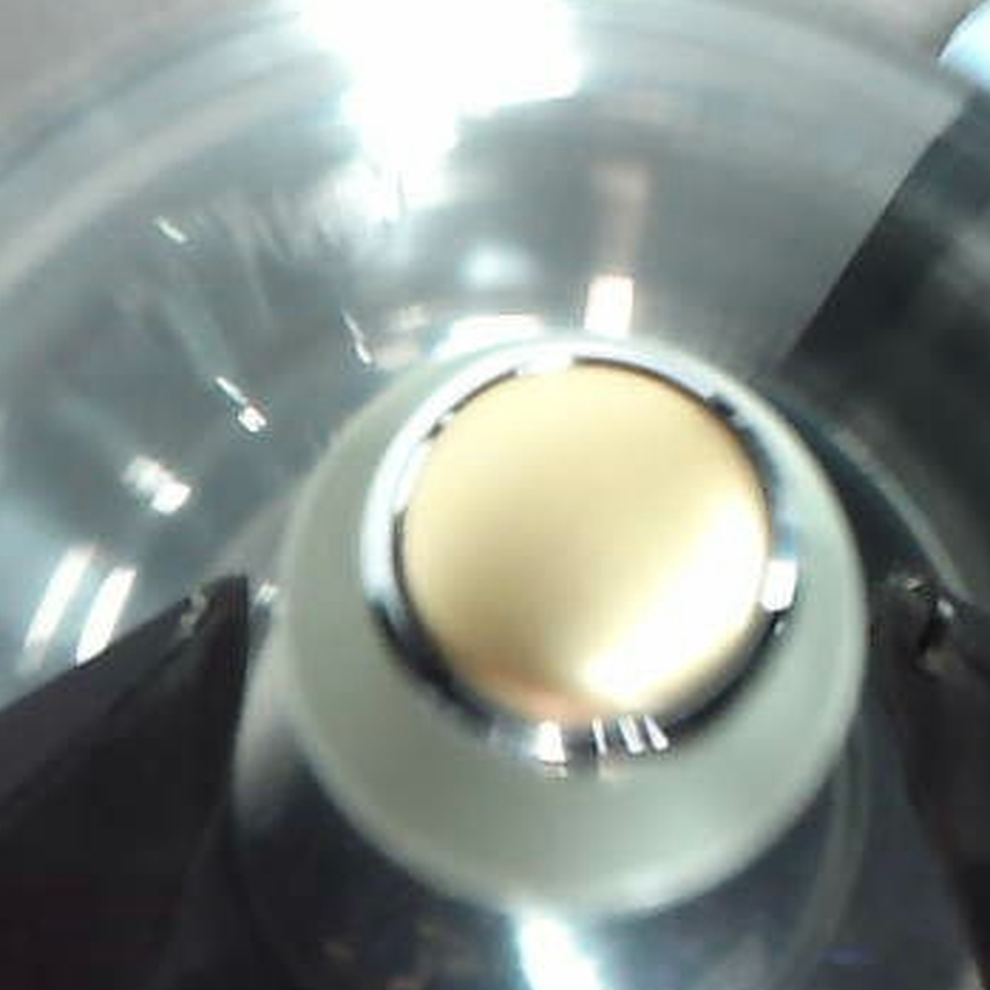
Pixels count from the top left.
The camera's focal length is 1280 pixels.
1. How far up or down in the gripper frame must the TCP shift to be aligned with the knob at (588, 580), in cm?
up 0.4 centimeters
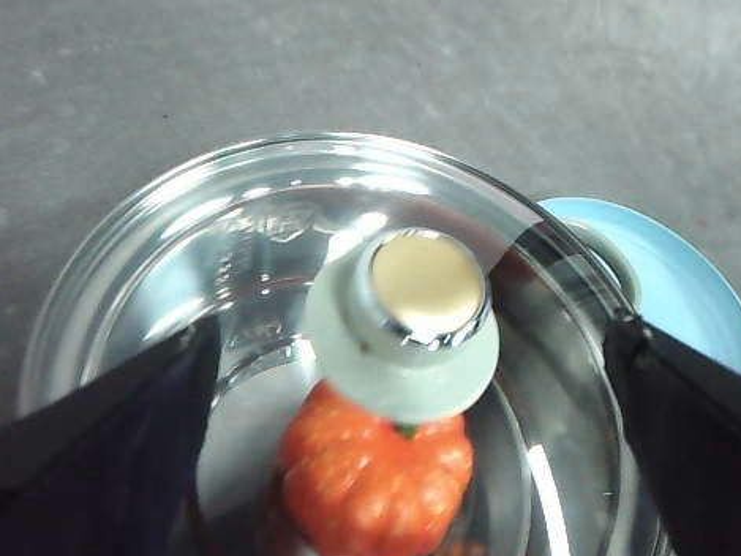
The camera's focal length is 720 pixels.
2. How far up or down in the gripper frame must the TCP shift to be aligned with the pumpkin at (373, 479), in cm?
down 13.1 centimeters
